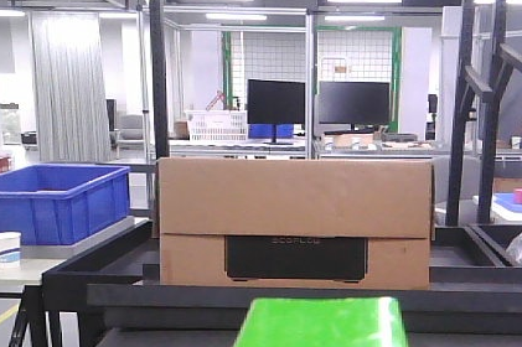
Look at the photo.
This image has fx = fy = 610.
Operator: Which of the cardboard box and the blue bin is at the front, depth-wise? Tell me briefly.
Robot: I'd say the cardboard box.
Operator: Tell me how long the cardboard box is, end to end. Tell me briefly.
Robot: I'd say 44 cm.
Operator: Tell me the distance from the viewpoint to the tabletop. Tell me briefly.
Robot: About 146 cm.
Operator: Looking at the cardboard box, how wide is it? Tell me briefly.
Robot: Around 21 cm across.
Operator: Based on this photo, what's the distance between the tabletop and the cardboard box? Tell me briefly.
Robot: Around 78 cm.
